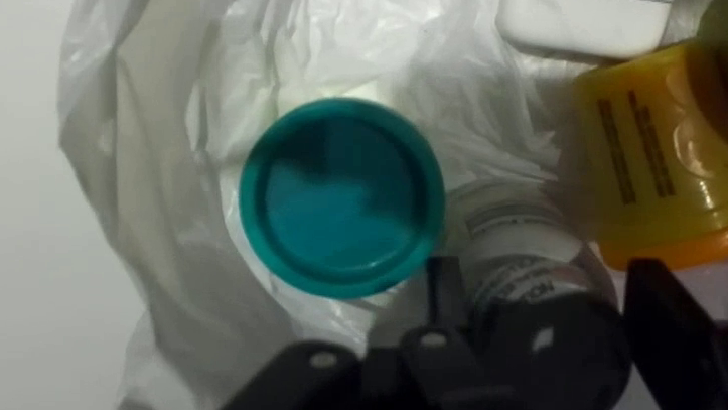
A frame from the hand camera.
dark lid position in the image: <555, 369>
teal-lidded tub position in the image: <340, 196>
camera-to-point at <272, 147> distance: 182 millimetres
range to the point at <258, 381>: 114 millimetres
